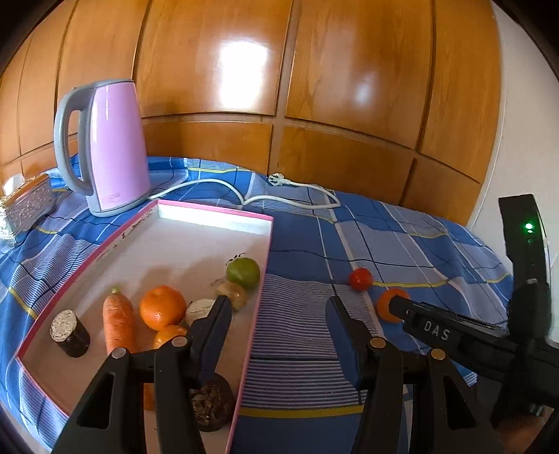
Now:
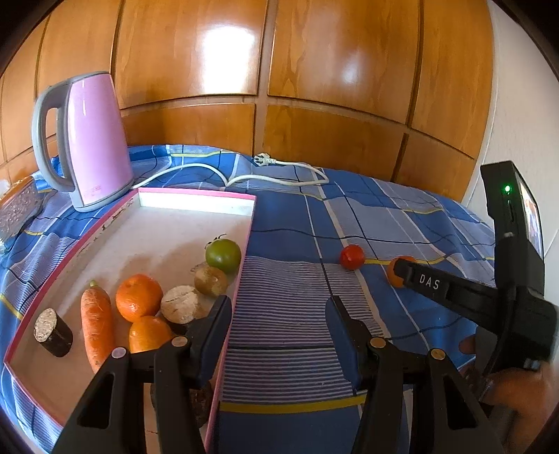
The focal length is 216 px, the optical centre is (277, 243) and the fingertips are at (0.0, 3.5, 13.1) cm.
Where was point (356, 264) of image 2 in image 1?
[364, 286]
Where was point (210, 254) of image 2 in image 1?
[231, 271]
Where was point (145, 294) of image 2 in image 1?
[170, 304]
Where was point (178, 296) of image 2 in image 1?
[202, 308]
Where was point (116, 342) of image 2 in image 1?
[136, 347]
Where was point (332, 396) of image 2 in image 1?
[340, 404]
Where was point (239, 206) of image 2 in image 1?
[256, 226]
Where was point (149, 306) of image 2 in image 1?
[173, 316]
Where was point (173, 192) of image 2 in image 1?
[193, 207]
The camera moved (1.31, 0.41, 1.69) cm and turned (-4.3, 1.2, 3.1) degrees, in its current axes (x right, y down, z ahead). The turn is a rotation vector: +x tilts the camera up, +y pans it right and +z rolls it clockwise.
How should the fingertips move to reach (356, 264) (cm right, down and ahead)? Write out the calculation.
Match in image 1: (364, 286)
Lens distortion: small
Corrected for the turn = (364, 286) rotated by (4.3, -1.2, -3.1) degrees = (360, 265)
Parallax in x = 360 - 356 = 4 px, too small to triangulate
Depth ≈ 22.6 cm
Right of the camera ≈ 8.7 cm
Down from the camera ≈ 2.3 cm
Offset = (right, down, depth) - fingertips = (8.7, 2.3, 22.6) - (0.0, 3.5, 13.1) = (8.7, -1.2, 9.5) cm
Between the fingers? no
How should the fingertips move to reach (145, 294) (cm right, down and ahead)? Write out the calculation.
Match in image 1: (170, 304)
Lens distortion: too large to triangulate
Depth ≈ 13.2 cm
Right of the camera ≈ -9.6 cm
Down from the camera ≈ 3.7 cm
Offset = (right, down, depth) - fingertips = (-9.6, 3.7, 13.2) - (0.0, 3.5, 13.1) = (-9.6, 0.2, 0.1) cm
Between the fingers? no
